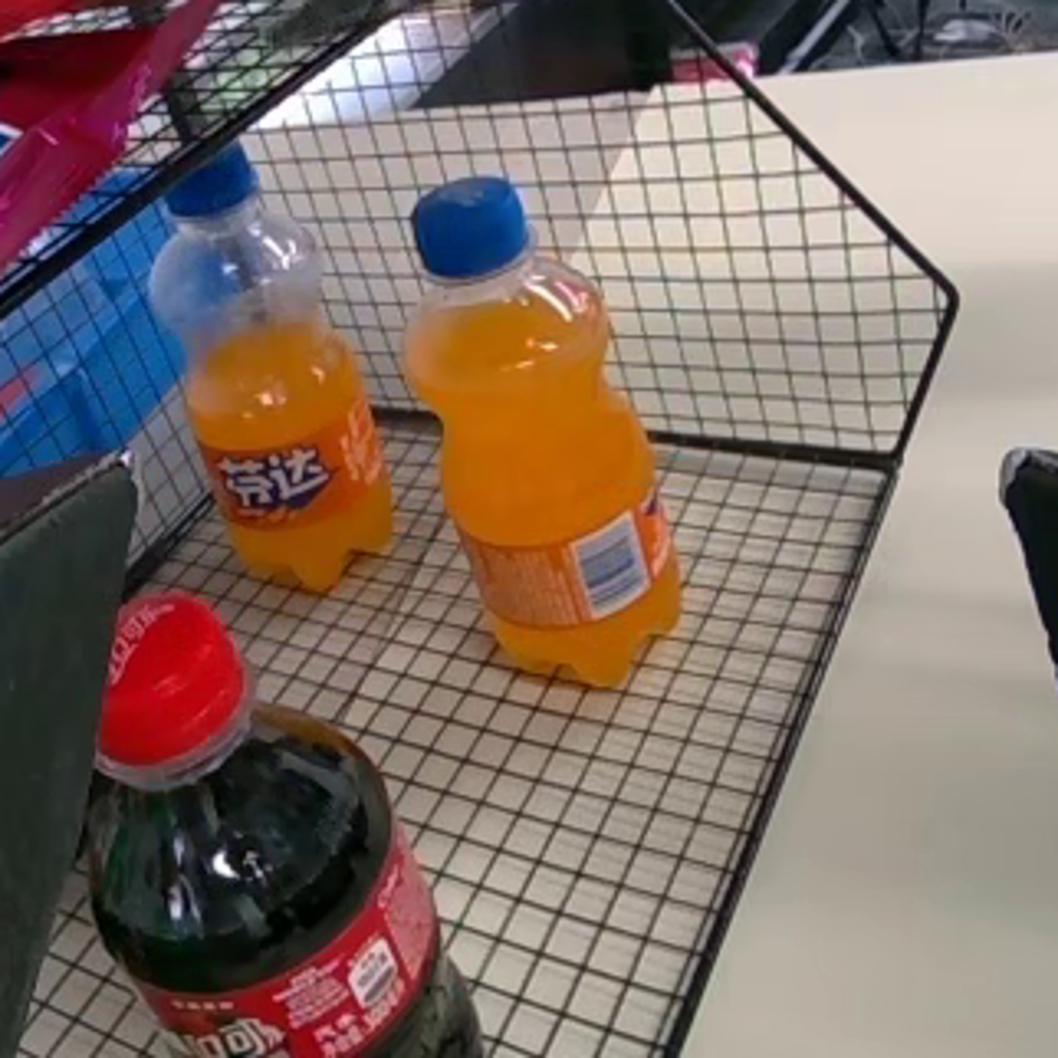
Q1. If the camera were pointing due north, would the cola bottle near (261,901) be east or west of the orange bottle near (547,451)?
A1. west

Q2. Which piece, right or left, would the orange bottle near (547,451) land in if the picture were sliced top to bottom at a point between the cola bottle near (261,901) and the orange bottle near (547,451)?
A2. right

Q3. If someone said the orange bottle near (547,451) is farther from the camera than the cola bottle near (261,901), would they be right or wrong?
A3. right

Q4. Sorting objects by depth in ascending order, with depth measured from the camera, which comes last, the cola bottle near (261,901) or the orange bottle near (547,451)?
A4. the orange bottle

